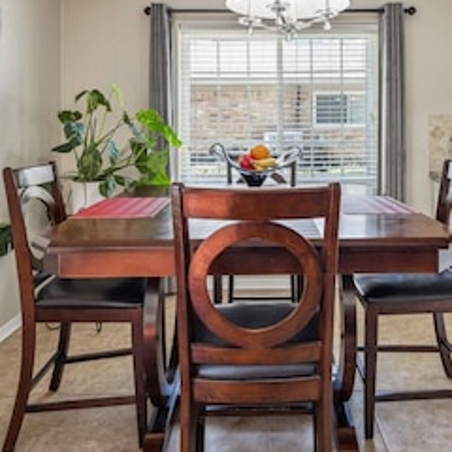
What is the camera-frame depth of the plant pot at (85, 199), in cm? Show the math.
Edges: (66, 198), (105, 198)
Actual size across the view ~ 26.2 cm
Size in the image = 105 - 66 = 39 px
Focal length ~ 550 px
Depth = focal length * actual size / size in the image = 550 * 26.2 / 39 = 369.5 cm
